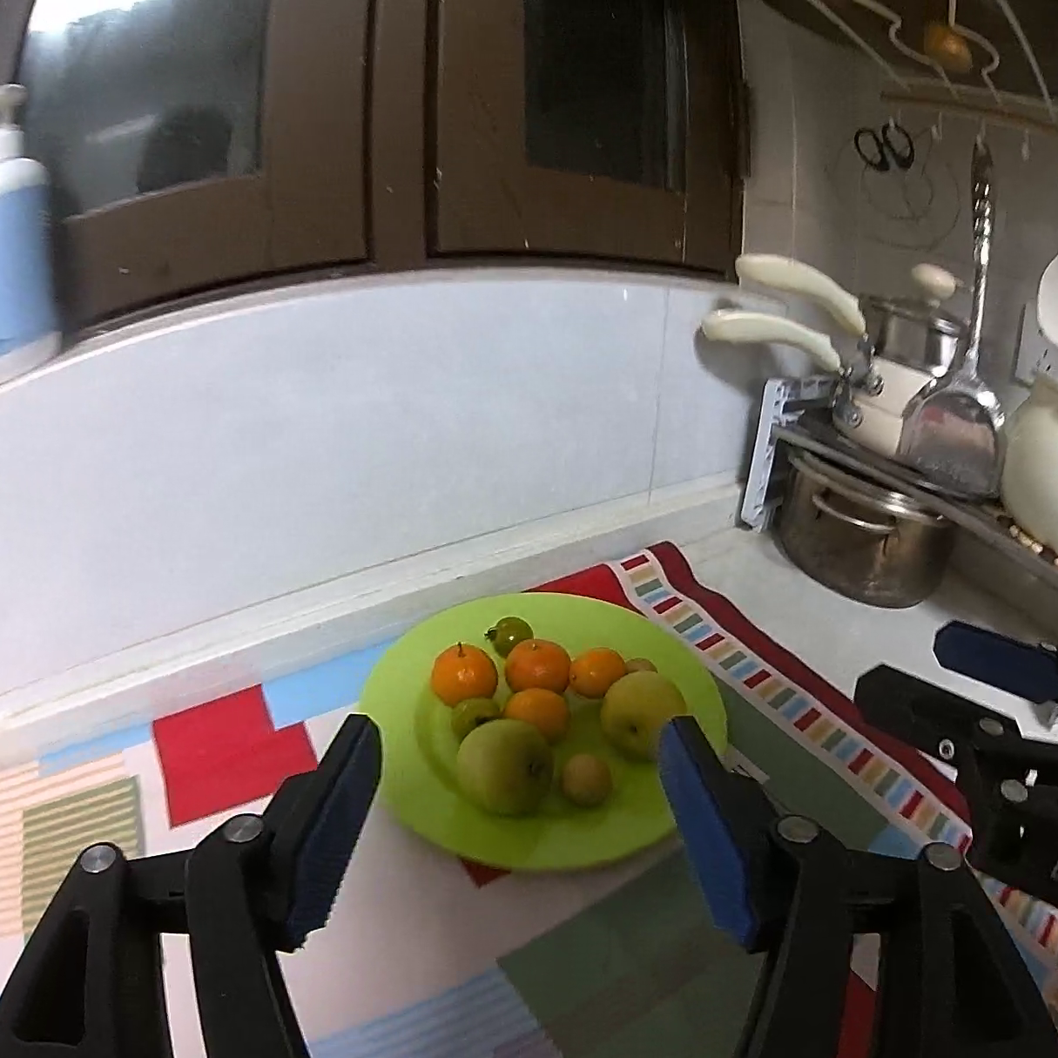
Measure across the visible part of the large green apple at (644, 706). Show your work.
Physical size ~ 4.8 cm
Edge pixels: (616, 748), (664, 677)
Size in the image = sqrt((664 - 616)**2 + (748 - 677)**2) = 86 px
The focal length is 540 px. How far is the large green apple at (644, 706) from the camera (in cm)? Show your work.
Depth = focal length * physical size / size in the image = 540 * 4.8 / 86 = 30.1 cm
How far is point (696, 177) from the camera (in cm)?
39.7
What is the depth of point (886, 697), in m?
0.125
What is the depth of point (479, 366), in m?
0.330
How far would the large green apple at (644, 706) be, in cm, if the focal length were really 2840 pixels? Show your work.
Depth = focal length * physical size / size in the image = 2840 * 4.8 / 86 = 158.5 cm
